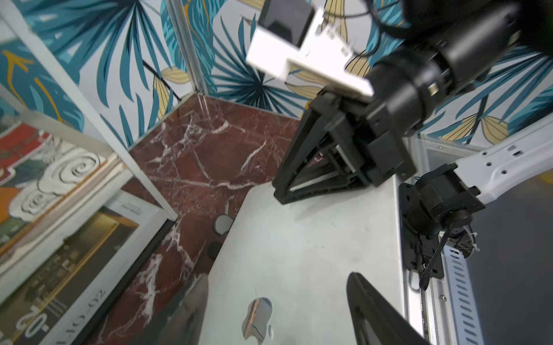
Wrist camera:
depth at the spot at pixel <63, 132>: 271 mm
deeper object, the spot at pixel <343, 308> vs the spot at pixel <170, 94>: The spot at pixel <170, 94>
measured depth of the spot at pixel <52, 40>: 386 mm
